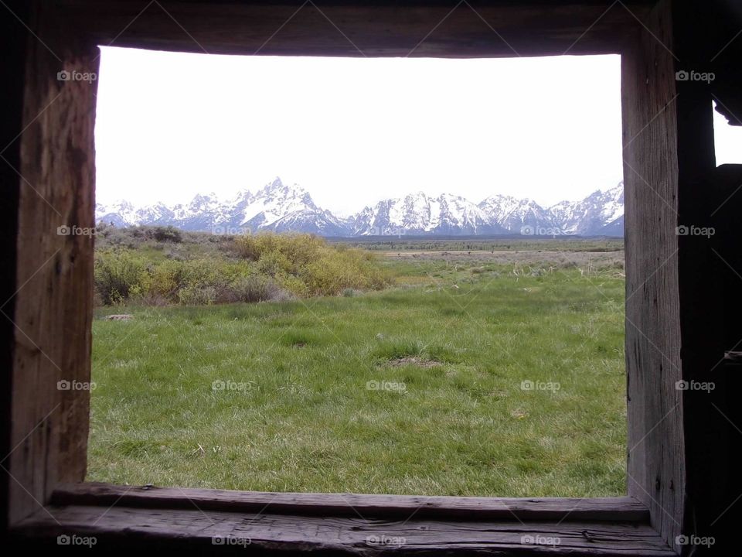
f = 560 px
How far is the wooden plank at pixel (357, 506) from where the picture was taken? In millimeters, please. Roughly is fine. around 856 mm
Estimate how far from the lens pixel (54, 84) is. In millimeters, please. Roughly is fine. around 871 mm
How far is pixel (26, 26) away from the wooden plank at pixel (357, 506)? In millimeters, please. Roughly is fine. around 865 mm
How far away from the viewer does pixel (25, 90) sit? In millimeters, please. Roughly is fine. around 825 mm
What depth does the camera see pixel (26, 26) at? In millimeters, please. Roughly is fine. around 827 mm
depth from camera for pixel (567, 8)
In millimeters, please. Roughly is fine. around 836 mm
